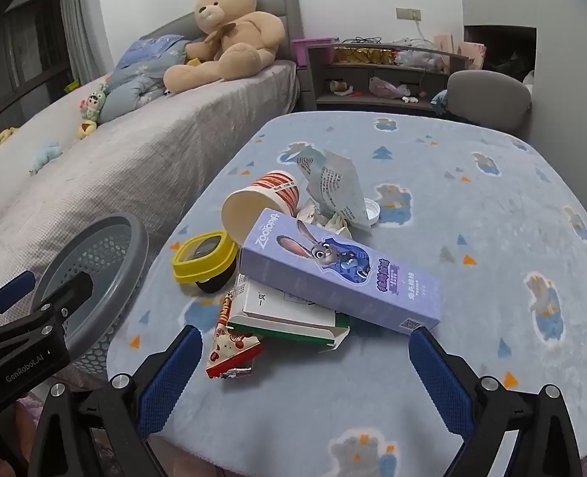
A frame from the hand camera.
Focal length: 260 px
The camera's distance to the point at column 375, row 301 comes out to 16.2 centimeters.
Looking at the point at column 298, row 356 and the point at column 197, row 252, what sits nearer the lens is the point at column 298, row 356.
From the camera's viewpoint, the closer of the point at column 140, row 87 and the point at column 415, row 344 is the point at column 415, row 344.
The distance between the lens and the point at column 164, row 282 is 26.5 centimeters.
